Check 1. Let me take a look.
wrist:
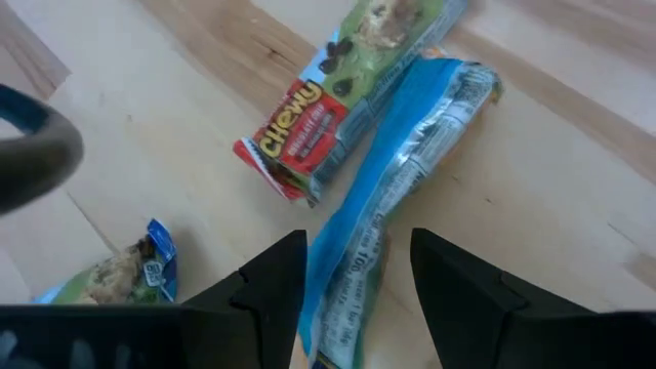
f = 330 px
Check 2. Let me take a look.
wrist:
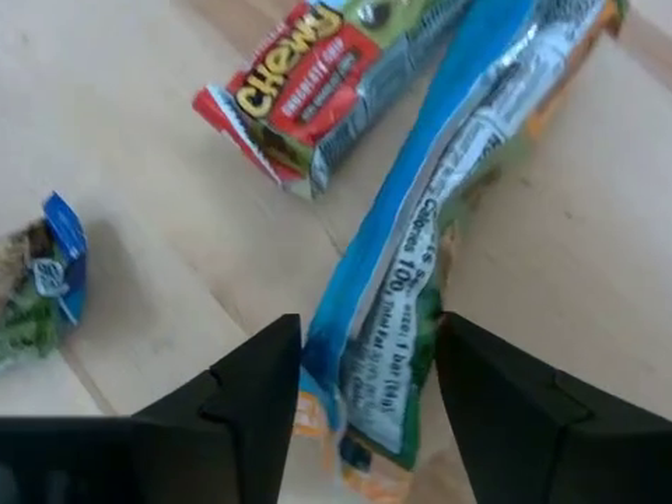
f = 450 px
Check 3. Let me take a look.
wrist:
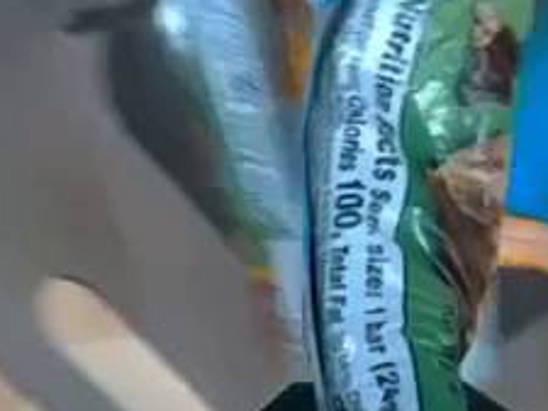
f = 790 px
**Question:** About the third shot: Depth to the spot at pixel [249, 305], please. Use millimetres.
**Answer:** 206

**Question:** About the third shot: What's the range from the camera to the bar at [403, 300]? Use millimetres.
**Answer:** 78

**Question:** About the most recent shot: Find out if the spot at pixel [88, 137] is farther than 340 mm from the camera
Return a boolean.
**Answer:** false

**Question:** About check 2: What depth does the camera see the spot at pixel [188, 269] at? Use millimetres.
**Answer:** 126

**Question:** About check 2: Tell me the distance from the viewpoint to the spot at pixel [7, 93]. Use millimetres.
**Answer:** 144

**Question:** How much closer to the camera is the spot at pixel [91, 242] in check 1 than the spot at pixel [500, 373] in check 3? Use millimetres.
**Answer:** 42

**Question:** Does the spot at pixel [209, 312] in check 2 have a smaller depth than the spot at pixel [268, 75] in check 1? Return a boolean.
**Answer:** true

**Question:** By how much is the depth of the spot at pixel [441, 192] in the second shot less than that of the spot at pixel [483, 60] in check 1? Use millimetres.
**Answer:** 43

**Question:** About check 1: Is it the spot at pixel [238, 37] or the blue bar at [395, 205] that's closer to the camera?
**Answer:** blue bar at [395, 205]

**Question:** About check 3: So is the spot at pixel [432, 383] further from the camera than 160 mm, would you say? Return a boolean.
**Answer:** false

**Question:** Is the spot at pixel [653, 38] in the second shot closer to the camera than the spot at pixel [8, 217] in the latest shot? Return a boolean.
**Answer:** true

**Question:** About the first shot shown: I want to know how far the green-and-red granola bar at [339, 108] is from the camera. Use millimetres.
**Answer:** 123

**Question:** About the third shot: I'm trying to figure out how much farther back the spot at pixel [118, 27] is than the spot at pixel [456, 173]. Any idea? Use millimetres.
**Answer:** 107

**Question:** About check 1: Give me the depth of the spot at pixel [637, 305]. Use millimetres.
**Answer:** 107

